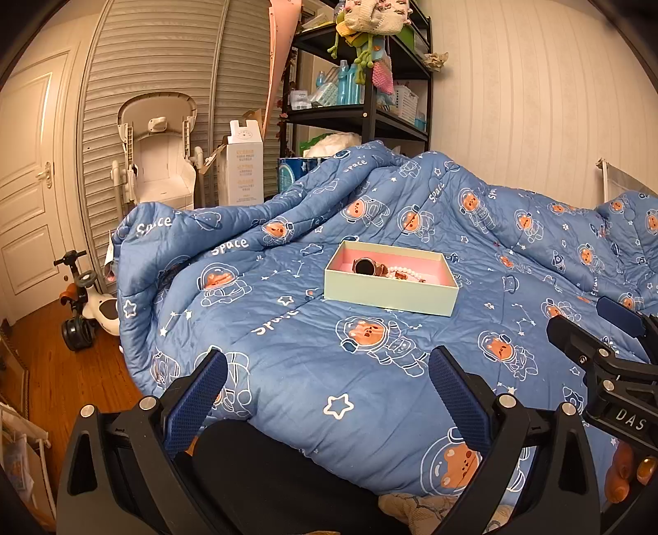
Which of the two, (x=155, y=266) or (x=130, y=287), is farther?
(x=155, y=266)

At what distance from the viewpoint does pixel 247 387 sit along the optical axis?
229 mm

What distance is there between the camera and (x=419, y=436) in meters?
0.176

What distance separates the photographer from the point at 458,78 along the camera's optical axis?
1037 mm

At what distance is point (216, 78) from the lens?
1142mm

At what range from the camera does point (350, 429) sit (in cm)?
18.9

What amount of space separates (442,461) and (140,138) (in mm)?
1563

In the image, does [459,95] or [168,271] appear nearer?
[168,271]

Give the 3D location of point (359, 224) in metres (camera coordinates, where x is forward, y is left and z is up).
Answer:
(0.585, -0.072, 0.125)

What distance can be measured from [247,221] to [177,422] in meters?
0.475

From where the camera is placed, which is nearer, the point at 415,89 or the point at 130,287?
the point at 130,287

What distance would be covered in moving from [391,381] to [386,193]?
18.48 inches

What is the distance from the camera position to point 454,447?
0.161m

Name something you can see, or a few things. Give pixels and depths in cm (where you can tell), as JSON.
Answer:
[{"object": "white baby chair", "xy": [159, 165], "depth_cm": 107.6}, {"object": "door", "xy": [24, 197]}, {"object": "pale bead bracelet", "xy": [405, 274]}, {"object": "ride-on toy", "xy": [89, 306]}, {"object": "pale green box", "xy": [391, 290], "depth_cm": 35.1}, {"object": "blue astronaut-print cover", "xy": [473, 231], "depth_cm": 60.3}]

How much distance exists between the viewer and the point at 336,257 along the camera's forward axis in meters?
0.428

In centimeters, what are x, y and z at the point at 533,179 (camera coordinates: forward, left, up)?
(100.9, -117.2, 56.2)

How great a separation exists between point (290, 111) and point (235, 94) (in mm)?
735

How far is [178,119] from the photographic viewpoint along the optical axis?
3.319 ft
